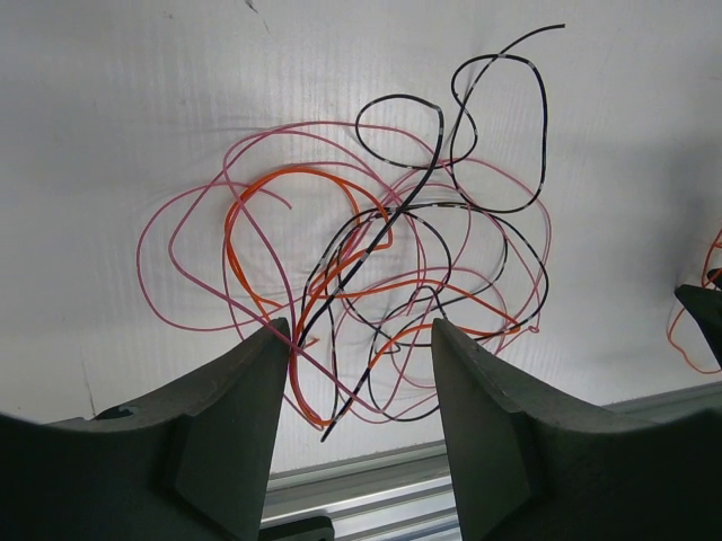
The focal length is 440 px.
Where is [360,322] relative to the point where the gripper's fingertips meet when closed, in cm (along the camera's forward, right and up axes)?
(11.5, 0.0, -1.0)

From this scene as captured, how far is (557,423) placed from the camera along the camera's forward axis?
64 mm

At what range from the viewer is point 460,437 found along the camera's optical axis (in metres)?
0.11

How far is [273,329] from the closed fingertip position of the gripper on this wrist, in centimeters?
3.1

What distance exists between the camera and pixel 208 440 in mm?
75

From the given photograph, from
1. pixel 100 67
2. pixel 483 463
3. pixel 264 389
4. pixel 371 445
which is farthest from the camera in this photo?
pixel 371 445

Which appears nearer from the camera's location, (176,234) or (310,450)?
(176,234)

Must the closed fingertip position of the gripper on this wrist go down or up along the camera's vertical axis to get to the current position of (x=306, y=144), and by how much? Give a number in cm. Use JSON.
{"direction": "up", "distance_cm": 8.1}

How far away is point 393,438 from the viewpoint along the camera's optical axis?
12.39 inches

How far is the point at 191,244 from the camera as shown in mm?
214

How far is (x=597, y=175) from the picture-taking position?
0.28 meters

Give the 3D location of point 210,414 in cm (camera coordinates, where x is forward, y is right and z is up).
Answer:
(7.7, -2.7, -2.4)

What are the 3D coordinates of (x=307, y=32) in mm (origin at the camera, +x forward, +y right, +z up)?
(194, -25, 109)

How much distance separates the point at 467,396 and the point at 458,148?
0.17 metres

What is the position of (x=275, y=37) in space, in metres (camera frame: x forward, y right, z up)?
(0.191, -0.038, 0.104)

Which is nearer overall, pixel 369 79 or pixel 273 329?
pixel 273 329

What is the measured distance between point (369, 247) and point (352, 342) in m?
0.06

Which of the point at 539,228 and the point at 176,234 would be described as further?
the point at 539,228

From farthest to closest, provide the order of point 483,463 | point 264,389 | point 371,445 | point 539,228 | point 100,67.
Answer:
1. point 371,445
2. point 539,228
3. point 100,67
4. point 264,389
5. point 483,463

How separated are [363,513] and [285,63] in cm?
31.2

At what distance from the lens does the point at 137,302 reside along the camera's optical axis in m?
0.22

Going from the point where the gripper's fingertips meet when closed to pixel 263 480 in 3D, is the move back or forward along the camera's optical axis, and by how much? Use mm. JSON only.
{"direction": "back", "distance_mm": 36}

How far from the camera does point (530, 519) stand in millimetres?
68

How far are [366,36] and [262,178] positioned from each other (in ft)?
0.27

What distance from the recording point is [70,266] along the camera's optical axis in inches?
7.88

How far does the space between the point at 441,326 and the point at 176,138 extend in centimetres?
14.3

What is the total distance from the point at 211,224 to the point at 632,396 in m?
0.39
